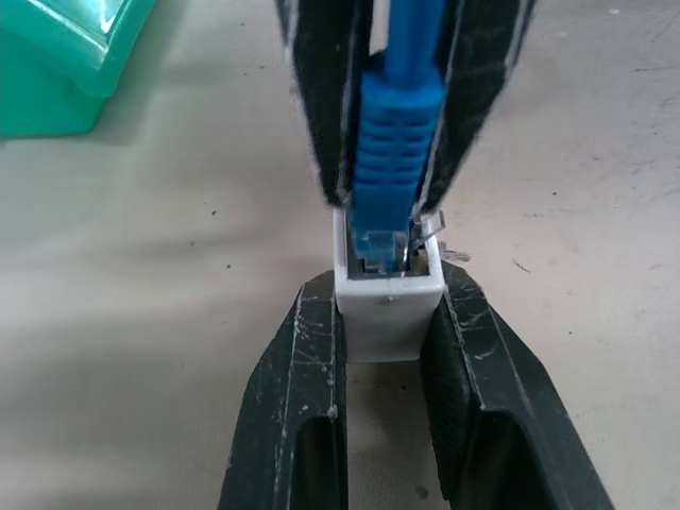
**How far is the white coupler seen at x=388, y=308 from where the picture was taken (inches)? Return JSON.**
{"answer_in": 2.9}

**distance camera the spot at x=117, y=181
Report lengths in inches. Return JSON.**
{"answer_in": 4.8}

**Can you measure the white coupler seen at x=388, y=308 to the spot at x=604, y=237 (inches)? Return JSON.**
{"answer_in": 2.5}

**What's the length of the vector from the spot at x=600, y=23 to the spot at x=145, y=227 (inches)? Return JSON.**
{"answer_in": 6.3}

**The spot at x=145, y=227 — depth (inches)? Return JSON.**
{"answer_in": 4.5}

**Is it the spot at x=31, y=451 or the spot at x=600, y=23 that's farther from the camera? Return JSON.**
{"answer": "spot at x=600, y=23"}

